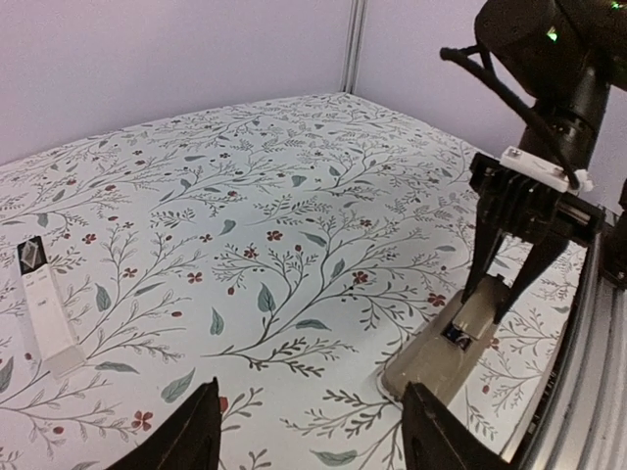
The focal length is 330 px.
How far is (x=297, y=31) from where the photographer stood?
0.706m

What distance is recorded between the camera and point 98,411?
6.53 inches

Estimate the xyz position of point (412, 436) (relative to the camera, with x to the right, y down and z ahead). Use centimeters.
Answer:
(2.9, 5.9, 8.1)

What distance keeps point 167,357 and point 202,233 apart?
14.5cm

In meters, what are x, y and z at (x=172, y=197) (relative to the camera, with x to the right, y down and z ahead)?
(-0.164, -0.040, 0.372)

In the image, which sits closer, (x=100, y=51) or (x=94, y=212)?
(x=94, y=212)

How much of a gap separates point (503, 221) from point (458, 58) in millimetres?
85

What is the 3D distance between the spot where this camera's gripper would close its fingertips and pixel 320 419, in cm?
11.7

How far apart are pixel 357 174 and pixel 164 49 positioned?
0.438m

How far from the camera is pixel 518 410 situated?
0.637ft

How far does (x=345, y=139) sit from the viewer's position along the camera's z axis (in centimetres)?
57.2

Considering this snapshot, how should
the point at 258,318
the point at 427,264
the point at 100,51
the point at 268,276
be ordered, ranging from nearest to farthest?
1. the point at 258,318
2. the point at 268,276
3. the point at 427,264
4. the point at 100,51

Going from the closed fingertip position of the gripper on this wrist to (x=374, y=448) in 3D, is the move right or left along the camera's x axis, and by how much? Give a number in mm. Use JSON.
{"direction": "right", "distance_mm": 39}

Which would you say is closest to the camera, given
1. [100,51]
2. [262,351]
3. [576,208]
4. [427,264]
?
[576,208]

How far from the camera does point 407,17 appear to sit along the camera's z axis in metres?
0.705

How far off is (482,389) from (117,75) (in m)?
0.688

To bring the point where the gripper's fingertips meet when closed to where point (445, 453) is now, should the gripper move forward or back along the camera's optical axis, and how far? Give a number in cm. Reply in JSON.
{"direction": "back", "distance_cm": 3.5}

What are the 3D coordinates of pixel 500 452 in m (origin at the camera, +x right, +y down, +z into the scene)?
(0.129, 0.152, 0.168)

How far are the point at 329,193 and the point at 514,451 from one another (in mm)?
338

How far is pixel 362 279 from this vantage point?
11.70 inches

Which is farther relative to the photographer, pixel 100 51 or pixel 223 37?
pixel 223 37

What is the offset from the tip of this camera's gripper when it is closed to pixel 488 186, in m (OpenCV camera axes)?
(0.080, -0.072, 0.044)

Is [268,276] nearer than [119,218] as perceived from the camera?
Yes

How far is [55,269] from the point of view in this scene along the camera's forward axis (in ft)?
0.836

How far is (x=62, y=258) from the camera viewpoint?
0.881 feet

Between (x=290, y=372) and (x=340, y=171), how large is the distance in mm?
314

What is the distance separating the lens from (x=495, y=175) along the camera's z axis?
0.137 meters
